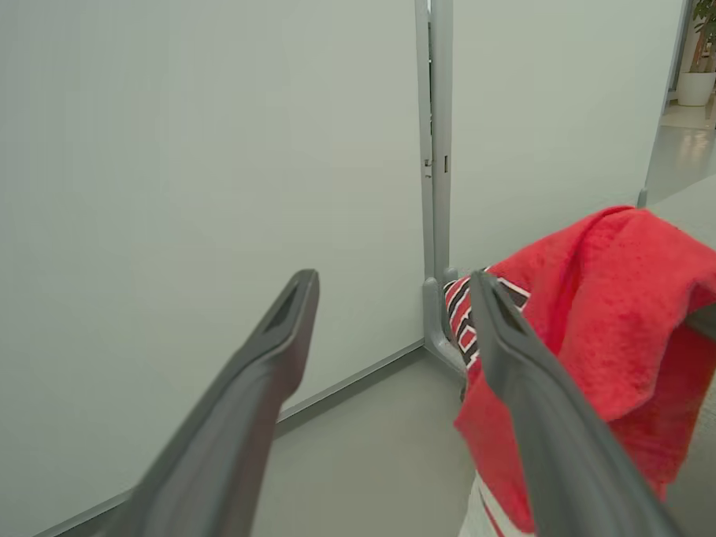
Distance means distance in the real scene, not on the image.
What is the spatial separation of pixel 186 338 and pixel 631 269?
61.0 cm

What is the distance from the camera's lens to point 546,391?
73 millimetres

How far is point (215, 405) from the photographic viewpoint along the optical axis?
0.226 ft

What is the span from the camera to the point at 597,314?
0.14 meters

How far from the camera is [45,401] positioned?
534 mm

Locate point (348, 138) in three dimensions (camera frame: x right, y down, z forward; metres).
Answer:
(-0.015, -0.219, 0.643)

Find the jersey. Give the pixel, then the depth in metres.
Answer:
[603,305], 0.135 metres

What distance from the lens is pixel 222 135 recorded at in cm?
54.1

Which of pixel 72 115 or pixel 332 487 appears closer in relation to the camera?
pixel 72 115

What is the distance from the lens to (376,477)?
2.279ft

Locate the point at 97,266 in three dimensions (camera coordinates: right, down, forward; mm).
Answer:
(-339, -3, 514)

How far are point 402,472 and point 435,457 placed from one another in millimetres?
70

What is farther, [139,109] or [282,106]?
[282,106]

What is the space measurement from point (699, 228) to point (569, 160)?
0.40 meters

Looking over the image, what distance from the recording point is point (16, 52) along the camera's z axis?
399 millimetres

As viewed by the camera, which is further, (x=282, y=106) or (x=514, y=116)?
(x=514, y=116)

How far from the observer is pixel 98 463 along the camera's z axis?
60.1cm

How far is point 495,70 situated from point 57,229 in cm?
78.9
